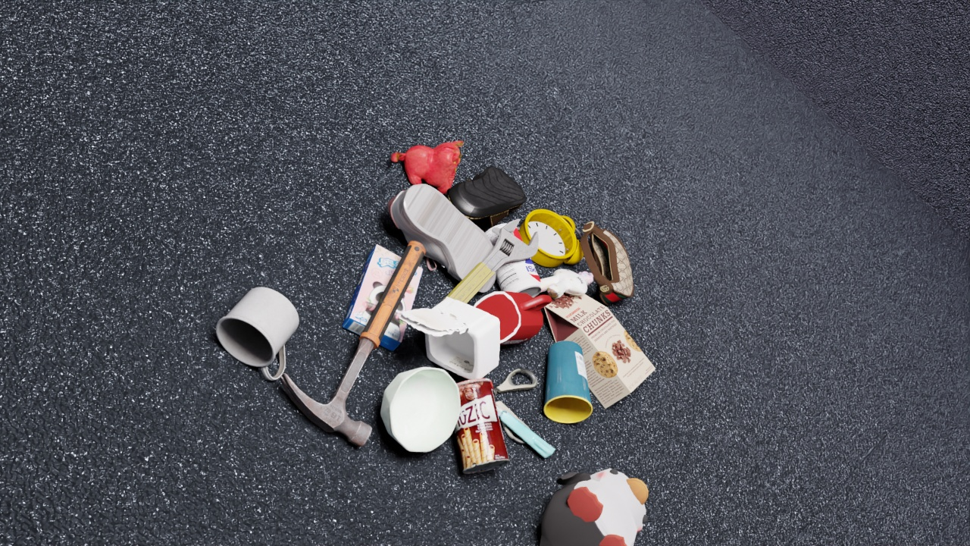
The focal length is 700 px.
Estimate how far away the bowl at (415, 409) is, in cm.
96.5
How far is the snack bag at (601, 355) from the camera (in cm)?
123.7
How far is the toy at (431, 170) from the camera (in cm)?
125.1
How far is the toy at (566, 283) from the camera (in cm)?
125.6
